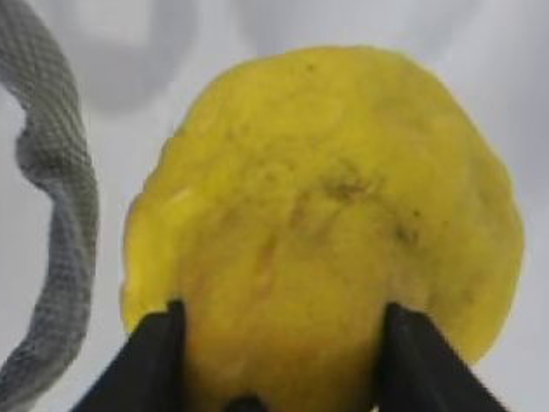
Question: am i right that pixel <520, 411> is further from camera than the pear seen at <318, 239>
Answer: Yes

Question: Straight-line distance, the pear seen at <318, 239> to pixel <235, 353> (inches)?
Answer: The distance is about 0.8 inches.

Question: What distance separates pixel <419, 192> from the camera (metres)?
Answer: It's roughly 0.124 metres from the lens.

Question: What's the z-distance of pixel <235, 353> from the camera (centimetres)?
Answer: It's 10.5 centimetres away.

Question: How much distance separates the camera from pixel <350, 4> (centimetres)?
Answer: Looks like 24.7 centimetres.

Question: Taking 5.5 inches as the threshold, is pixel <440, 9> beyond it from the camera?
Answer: Yes

